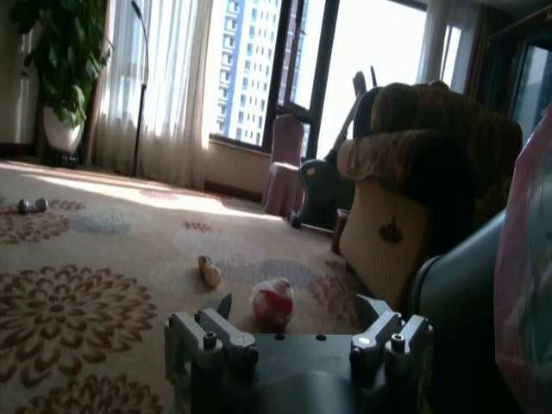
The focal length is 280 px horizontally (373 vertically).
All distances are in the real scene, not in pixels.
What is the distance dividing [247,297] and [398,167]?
0.725 metres

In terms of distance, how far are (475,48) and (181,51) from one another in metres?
3.556

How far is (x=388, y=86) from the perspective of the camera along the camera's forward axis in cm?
163.2

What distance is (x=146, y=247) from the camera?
4.662 ft

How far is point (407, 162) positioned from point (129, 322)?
1.032m

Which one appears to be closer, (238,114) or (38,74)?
(38,74)

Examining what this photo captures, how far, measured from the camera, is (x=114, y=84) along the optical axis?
3214 millimetres

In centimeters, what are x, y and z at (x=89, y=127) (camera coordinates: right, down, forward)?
(-213.1, -69.6, 312.4)

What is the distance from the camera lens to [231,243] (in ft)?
5.887

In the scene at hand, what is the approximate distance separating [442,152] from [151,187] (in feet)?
8.456

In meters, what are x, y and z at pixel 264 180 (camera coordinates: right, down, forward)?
(-0.190, -0.279, 3.552)

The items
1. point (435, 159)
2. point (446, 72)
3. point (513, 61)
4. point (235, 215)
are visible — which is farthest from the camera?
point (446, 72)

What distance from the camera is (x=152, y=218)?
1.889 meters

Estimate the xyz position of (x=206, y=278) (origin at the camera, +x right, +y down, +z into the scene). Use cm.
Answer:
(-31.5, 22.1, 120.9)

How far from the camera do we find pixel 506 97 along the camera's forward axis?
3198 millimetres

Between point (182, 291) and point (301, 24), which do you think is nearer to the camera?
point (182, 291)

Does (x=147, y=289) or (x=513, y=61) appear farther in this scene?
(x=513, y=61)

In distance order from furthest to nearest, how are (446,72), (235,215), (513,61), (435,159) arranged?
1. (446,72)
2. (513,61)
3. (235,215)
4. (435,159)

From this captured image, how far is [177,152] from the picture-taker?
331.3 cm

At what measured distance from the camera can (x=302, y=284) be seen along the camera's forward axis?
1469 millimetres

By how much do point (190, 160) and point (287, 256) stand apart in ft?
6.577

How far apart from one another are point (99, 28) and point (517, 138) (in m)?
3.459

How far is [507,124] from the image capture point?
168.0cm
